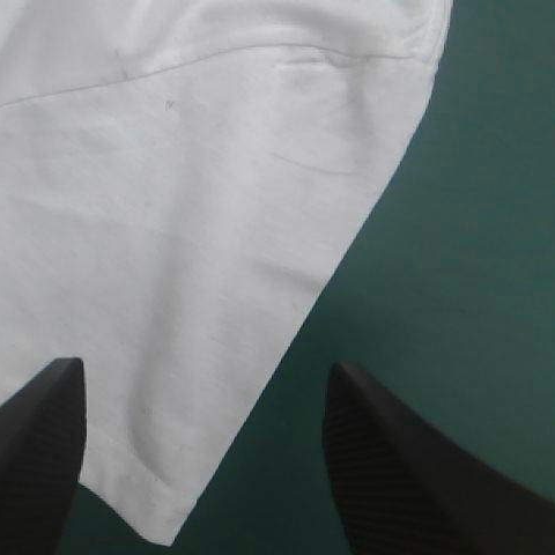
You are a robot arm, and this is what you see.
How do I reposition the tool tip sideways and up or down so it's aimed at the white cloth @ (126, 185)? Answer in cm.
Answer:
To point right at the white cloth, I need to shift 3 cm left and 2 cm up.
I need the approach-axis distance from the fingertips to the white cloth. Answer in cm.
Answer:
The white cloth lies ahead of the gripper tips, along the gripper axis, by 10 cm.
